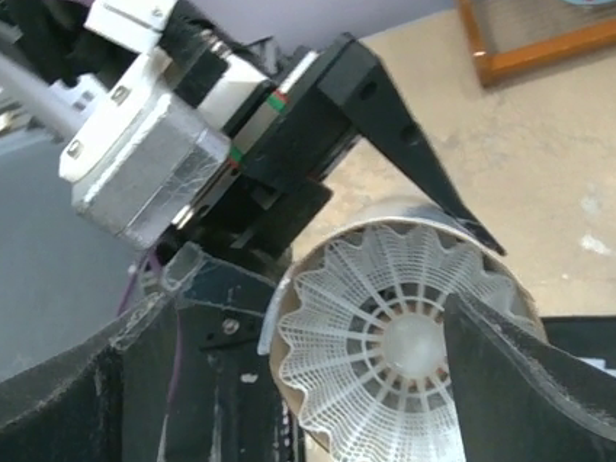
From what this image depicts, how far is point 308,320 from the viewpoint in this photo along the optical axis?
162 millimetres

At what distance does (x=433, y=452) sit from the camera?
0.499 feet

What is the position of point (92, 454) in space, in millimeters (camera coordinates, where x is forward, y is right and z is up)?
(90, -31, -32)

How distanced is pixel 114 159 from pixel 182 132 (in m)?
0.019

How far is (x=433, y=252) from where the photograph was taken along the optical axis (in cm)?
15.4

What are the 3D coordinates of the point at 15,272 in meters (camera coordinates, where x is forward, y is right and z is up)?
(0.707, -0.327, -0.047)

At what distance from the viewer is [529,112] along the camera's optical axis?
22.42 inches

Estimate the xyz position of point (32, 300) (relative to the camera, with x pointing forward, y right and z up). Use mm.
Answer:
(673, -293, -74)

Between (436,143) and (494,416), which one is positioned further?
(436,143)

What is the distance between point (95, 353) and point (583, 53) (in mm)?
585

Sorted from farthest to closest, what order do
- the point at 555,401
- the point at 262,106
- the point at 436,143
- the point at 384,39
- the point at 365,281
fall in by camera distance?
the point at 384,39 > the point at 436,143 > the point at 262,106 > the point at 365,281 > the point at 555,401

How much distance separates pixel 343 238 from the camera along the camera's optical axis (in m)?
0.157

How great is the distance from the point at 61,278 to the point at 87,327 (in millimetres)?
82

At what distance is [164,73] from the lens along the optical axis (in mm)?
177

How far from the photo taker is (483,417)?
0.111m

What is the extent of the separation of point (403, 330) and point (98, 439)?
0.285 ft

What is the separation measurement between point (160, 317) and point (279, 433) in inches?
15.38

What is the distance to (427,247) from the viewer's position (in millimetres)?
154

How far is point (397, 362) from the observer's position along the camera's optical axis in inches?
6.23

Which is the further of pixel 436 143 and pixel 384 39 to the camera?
pixel 384 39

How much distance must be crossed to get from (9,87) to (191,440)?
313 millimetres

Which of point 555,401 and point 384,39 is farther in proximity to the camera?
point 384,39

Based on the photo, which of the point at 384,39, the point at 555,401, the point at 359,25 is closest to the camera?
the point at 555,401
